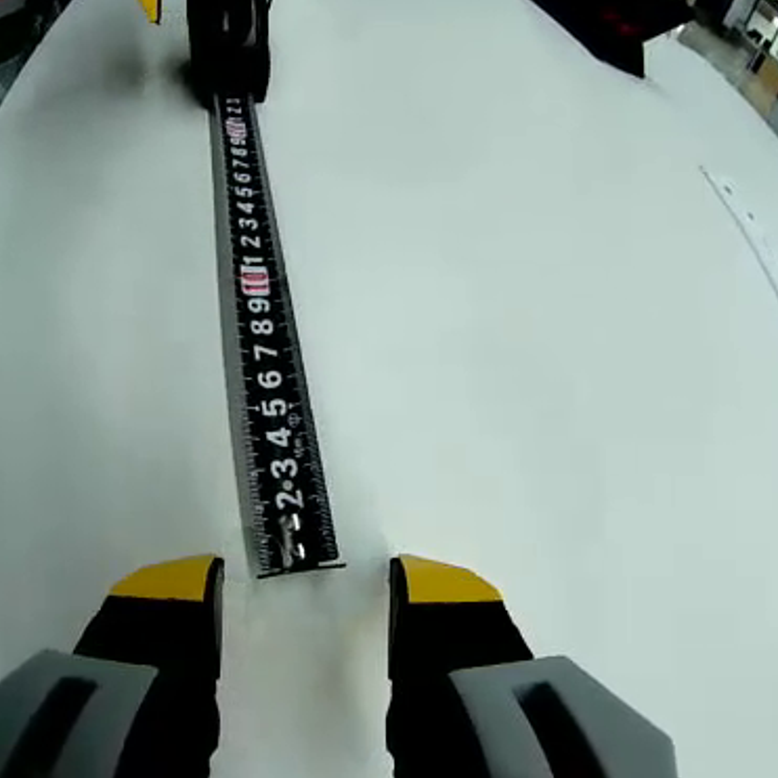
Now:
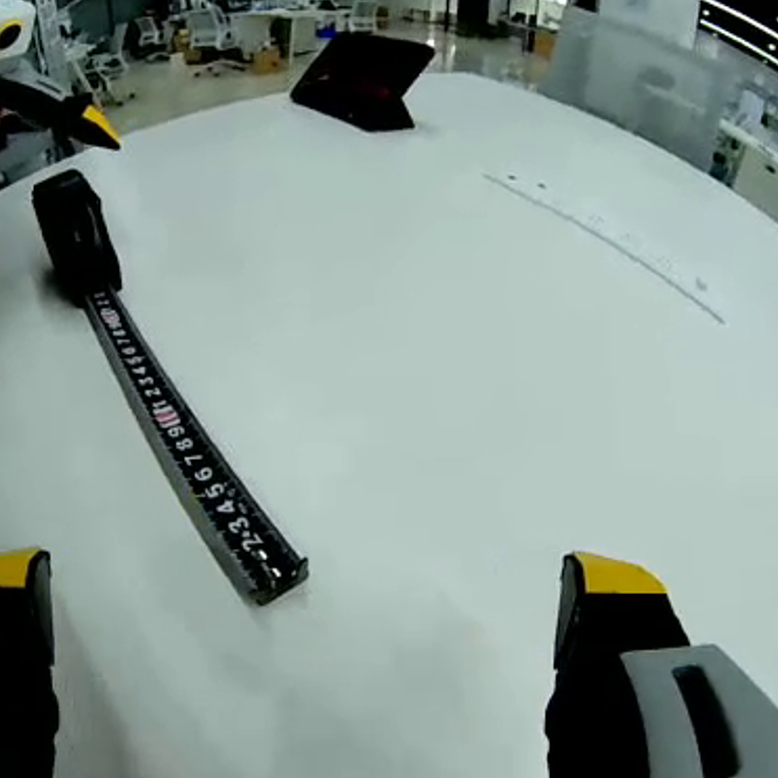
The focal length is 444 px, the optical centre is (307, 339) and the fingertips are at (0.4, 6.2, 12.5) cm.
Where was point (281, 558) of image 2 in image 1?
[315, 540]
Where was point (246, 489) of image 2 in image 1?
[313, 424]
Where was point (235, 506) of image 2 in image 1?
[291, 441]
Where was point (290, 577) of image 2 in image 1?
[313, 564]
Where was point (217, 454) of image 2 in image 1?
[297, 358]
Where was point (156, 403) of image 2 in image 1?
[248, 258]
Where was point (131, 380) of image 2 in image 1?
[229, 215]
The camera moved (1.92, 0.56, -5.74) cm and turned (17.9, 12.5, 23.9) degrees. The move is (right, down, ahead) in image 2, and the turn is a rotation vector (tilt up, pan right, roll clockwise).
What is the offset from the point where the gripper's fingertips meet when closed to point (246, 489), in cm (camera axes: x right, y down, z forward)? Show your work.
Match in image 1: (313, 424)
Lens distortion: small
Without the rotation = (313, 424) rotated by (-17.9, -12.5, -23.9) degrees = (282, 591)
Disparity in y = 591 - 489 = 102 px
Pixels from centre = 591 - 339 = 252 px
Depth = (focal length * move down - pixels from centre * move ahead) / disparity = (444 * 0.56 - 252 * (-5.74)) / 102 = (248.64 - (-1446.48)) / 102 = 1695.12 / 102 = 16.6 cm
Right of the camera: about -2.4 cm
Down from the camera: about 5.9 cm
Offset = (right, down, depth) - fingertips = (-2.4, 5.9, 16.6) - (0.4, 6.2, 12.5) = (-2.8, -0.3, 4.1) cm
Would closing now pinch that exact spot? no
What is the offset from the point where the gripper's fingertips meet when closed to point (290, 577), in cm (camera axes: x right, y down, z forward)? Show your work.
Match in image 1: (313, 564)
Lens distortion: large, but it has little effect on this depth
Without the rotation = (313, 564) rotated by (-17.9, -12.5, -23.9) degrees = (354, 766)
Disparity in y = 766 - 577 = 189 px
Pixels from centre = 766 - 339 = 427 px
Depth = (focal length * move down - pixels from centre * move ahead) / disparity = (444 * 0.56 - 427 * (-5.74)) / 189 = (248.64 - (-2450.98)) / 189 = 2699.62 / 189 = 14.3 cm
Right of the camera: about -0.6 cm
Down from the camera: about 8.5 cm
Offset = (right, down, depth) - fingertips = (-0.6, 8.5, 14.3) - (0.4, 6.2, 12.5) = (-1.0, 2.3, 1.8) cm
Would closing now pinch that exact spot? no
